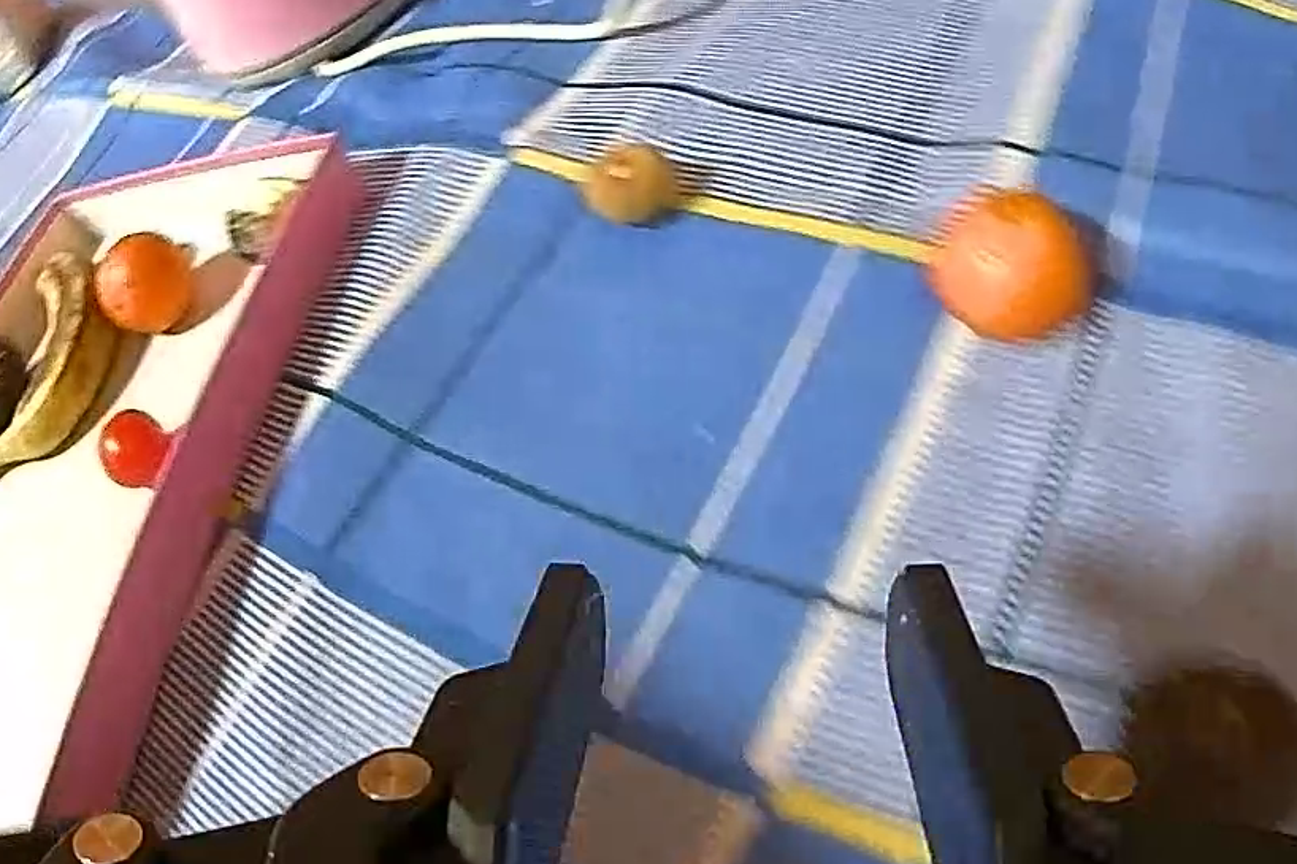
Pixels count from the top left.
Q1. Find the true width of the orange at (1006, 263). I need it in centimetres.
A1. 4.3 cm

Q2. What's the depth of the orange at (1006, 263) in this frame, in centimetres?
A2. 23.9 cm

